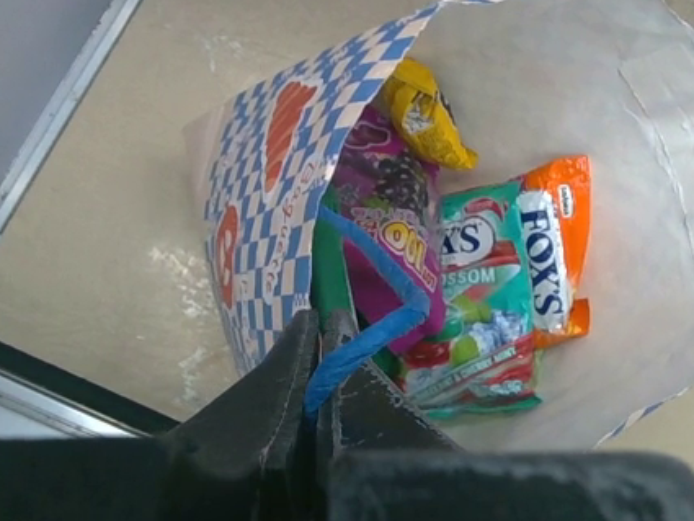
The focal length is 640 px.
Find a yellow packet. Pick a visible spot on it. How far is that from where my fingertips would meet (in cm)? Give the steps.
Where the fingertips would meet: pixel (324, 320), depth ≈ 14.8 cm
Yellow packet: pixel (422, 116), depth ≈ 43.3 cm
Ahead = object depth - fingertip depth = 43.3 - 14.8 = 28.5 cm
Right of the fingertips ≈ 5.1 cm
Down from the fingertips ≈ -9.0 cm
Total distance = sqrt(ahead^2 + right^2 + down^2) = sqrt(28.5^2 + 5.1^2 + (-9.0)^2) = 30.3 cm
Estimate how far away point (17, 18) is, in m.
0.432
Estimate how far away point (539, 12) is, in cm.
36.0
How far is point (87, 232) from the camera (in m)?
0.489
